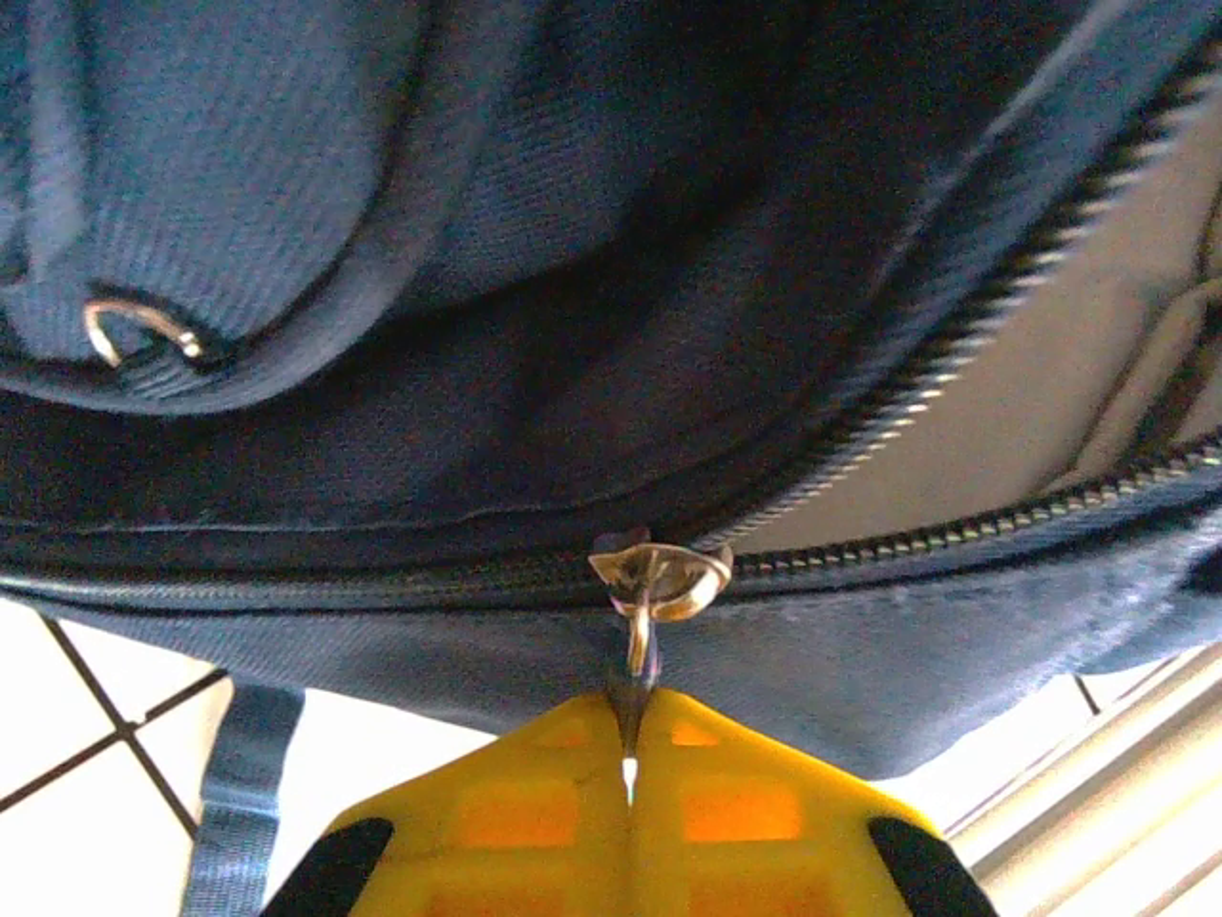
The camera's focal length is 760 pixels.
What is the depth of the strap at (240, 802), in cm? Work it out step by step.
Physical span ≈ 2.4 cm
Opposite edges: (204, 795), (276, 810)
Apparent span = √((276 − 204)² + (810 − 795)²) = 74 px
Distance from the camera = focal length × physical span ÷ apparent span = 760 × 2.4 ÷ 74 = 24.6 cm
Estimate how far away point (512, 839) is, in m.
0.072
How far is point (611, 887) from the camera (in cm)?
5.6
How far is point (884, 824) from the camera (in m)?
0.063
